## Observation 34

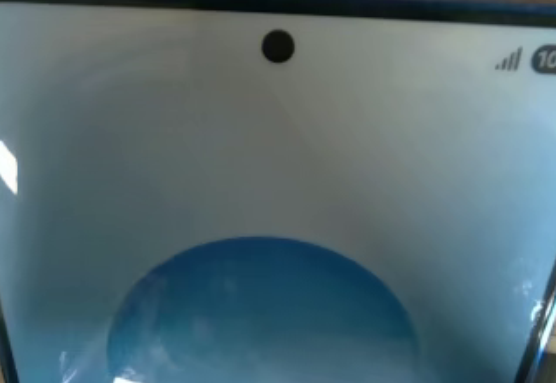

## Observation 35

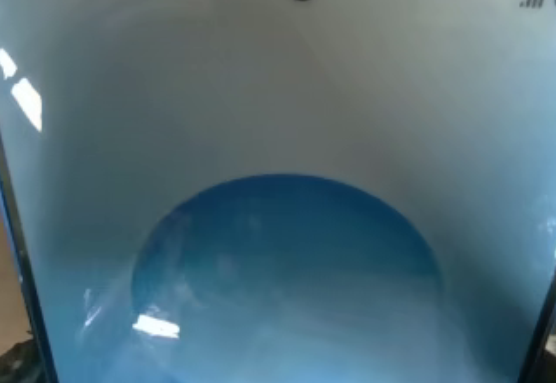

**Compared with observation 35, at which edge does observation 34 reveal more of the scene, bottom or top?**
top

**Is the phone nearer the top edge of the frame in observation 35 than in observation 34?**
yes

